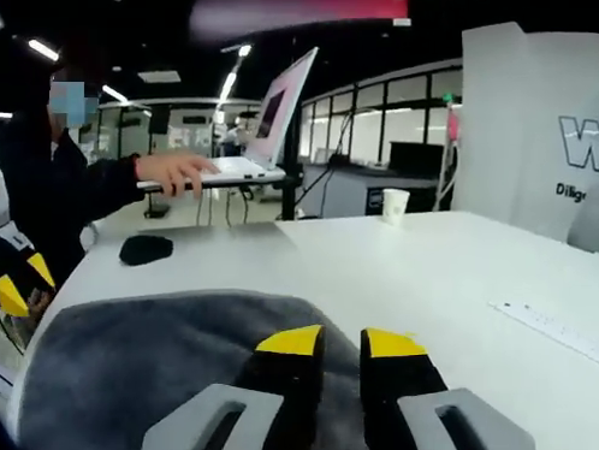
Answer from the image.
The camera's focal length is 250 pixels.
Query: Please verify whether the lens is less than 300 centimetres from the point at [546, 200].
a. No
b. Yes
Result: b
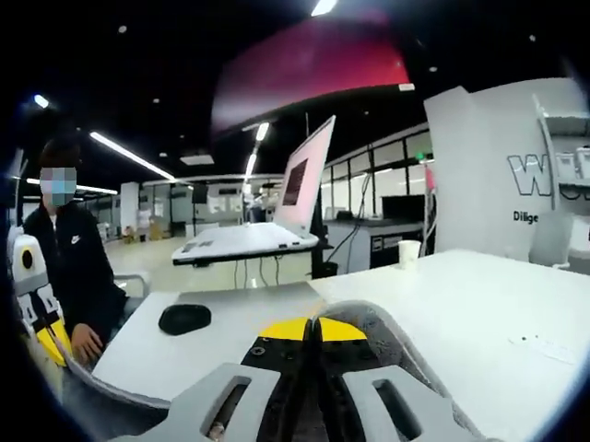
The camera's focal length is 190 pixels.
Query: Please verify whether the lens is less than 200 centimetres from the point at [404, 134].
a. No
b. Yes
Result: a
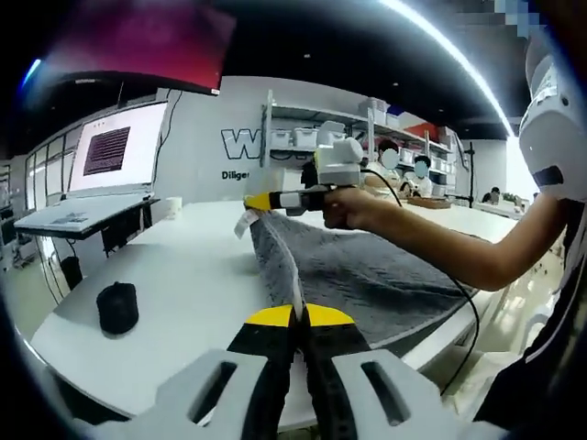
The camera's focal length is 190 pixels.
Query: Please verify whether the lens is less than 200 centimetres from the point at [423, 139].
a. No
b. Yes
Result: a
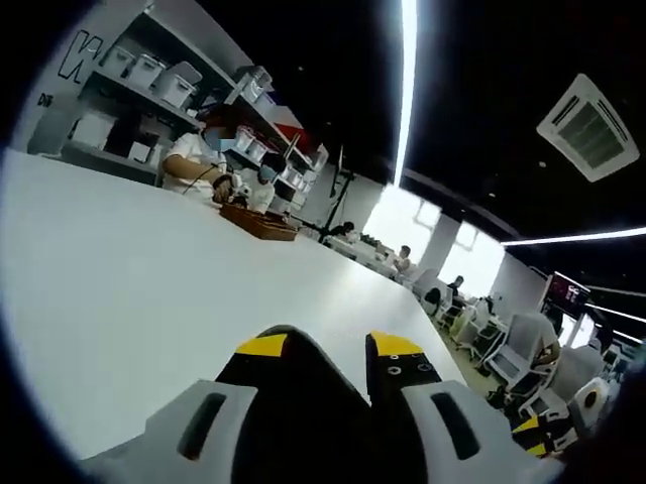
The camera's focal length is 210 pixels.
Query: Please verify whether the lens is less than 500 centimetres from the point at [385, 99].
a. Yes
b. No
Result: a
